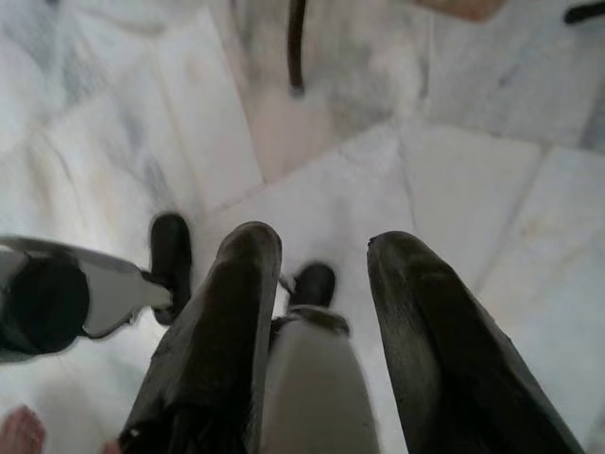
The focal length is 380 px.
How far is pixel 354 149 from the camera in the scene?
62.7cm

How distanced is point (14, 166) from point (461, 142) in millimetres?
803

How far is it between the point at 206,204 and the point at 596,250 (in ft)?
2.142

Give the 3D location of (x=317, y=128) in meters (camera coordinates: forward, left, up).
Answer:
(0.632, -0.022, 0.166)

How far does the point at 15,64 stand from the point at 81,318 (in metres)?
0.584

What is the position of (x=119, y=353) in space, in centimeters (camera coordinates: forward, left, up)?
(68.8, 34.0, -23.3)

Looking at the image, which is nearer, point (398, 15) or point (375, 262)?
point (375, 262)

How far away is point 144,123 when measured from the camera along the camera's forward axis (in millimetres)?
662

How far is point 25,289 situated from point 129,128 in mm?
428

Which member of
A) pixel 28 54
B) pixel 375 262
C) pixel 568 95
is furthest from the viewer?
pixel 28 54

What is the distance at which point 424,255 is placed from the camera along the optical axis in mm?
83

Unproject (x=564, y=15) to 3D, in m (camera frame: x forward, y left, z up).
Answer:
(0.584, -0.409, 0.332)

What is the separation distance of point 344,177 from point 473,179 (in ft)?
0.689

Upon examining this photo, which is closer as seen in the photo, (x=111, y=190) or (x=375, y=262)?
(x=375, y=262)

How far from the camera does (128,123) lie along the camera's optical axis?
26.20 inches

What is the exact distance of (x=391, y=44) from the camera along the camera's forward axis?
2.005ft

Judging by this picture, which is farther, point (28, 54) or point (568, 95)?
point (28, 54)

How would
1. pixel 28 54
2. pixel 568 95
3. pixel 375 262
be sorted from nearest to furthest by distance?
1. pixel 375 262
2. pixel 568 95
3. pixel 28 54

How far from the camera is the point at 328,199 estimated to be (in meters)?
0.636

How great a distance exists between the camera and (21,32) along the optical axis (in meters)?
0.673

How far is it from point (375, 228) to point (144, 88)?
0.475m

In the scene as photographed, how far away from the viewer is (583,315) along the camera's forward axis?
2.008 ft

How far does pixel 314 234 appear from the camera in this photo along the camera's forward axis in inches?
25.26
